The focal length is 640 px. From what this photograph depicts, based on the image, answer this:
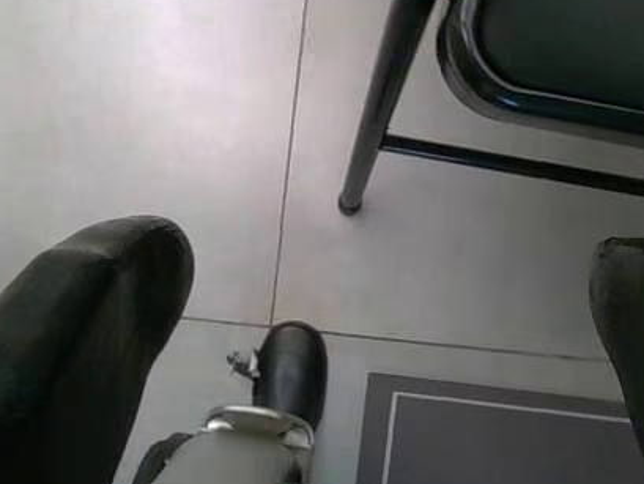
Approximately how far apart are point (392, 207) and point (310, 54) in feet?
0.580

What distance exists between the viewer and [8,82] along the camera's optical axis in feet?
2.124

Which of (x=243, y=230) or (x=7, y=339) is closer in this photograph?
(x=7, y=339)

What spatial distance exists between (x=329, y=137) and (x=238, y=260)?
0.511 ft

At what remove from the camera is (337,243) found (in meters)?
0.653

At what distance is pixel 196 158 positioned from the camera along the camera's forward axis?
651 mm

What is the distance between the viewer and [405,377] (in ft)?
2.179

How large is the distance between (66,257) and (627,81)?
0.820ft

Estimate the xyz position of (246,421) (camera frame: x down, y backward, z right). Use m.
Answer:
(0.106, -0.387, -0.045)

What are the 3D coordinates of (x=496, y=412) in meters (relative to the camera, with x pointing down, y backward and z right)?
(0.174, -0.662, 0.180)

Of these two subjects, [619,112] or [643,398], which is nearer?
[643,398]

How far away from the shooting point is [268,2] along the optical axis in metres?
0.636

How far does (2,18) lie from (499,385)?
632mm

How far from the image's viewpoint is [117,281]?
7.6 cm

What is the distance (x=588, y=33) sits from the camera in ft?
0.837

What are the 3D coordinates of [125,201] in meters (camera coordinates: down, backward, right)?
(-0.042, -0.655, -0.200)

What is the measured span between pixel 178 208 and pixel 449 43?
1.430 ft

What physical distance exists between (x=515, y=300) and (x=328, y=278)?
19.4 centimetres

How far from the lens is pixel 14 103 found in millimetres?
650

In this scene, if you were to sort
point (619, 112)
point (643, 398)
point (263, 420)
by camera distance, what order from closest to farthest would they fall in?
point (643, 398) → point (619, 112) → point (263, 420)

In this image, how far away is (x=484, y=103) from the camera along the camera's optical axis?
0.270 metres

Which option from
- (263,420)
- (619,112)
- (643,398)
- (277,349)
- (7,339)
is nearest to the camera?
(7,339)

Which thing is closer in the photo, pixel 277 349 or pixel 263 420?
pixel 263 420
